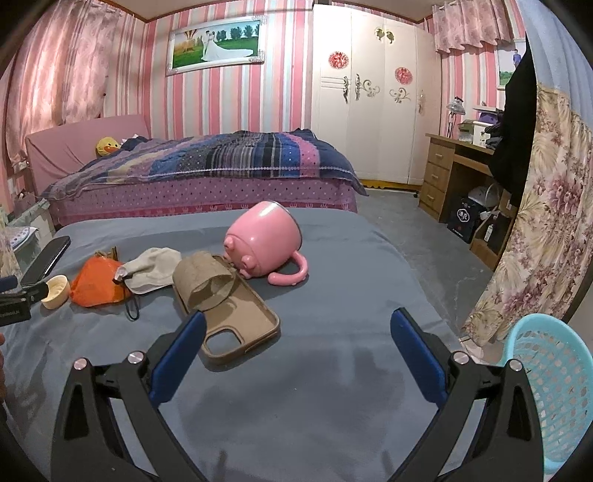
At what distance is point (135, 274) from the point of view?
210mm

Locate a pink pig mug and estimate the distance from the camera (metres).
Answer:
(265, 240), 0.239 metres

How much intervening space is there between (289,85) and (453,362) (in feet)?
9.944

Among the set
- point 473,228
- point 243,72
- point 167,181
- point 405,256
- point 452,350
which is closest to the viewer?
point 452,350

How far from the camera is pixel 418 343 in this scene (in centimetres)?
7.9

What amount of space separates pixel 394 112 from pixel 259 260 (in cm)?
254.1

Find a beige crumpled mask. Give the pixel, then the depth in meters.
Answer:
(153, 270), 0.230 meters

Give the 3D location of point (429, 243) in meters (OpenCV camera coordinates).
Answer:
(0.905, 0.004, 1.380)

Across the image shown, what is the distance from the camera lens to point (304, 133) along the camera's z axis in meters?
2.122

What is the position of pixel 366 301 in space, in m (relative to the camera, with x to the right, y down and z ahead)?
(0.073, 0.062, 0.227)

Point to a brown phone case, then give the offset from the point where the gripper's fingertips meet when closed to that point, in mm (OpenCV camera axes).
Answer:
(237, 323), offset (-57, 38, 70)

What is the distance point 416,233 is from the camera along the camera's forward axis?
4.952 ft

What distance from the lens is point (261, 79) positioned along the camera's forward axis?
2270 mm

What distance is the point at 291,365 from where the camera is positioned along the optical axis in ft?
0.539

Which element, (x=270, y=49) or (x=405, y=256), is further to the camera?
(x=270, y=49)

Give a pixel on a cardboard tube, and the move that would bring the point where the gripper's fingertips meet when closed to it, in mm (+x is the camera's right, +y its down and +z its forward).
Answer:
(203, 281), offset (-86, -1, 64)

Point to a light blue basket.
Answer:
[549,389]

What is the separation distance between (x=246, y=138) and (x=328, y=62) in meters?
1.245

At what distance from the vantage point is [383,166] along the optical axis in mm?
2331

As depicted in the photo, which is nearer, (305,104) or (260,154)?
(260,154)

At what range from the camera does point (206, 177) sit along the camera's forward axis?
94.8cm

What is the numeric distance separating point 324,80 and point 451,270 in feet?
6.663
